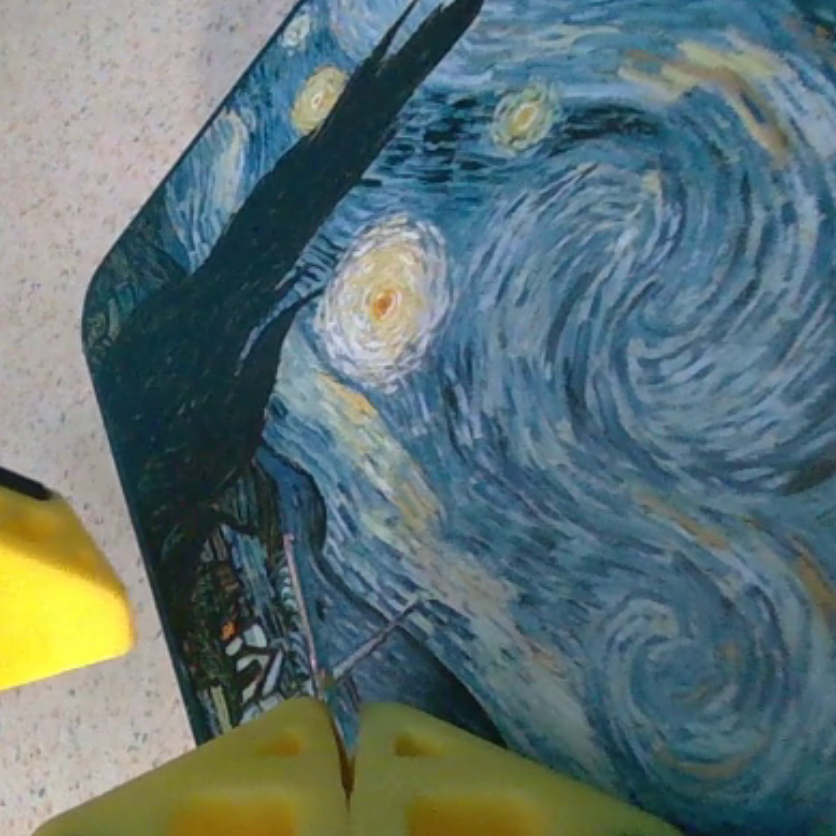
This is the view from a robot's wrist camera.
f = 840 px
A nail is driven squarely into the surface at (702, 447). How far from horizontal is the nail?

approximately 90°

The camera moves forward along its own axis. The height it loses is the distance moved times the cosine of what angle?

approximately 39°

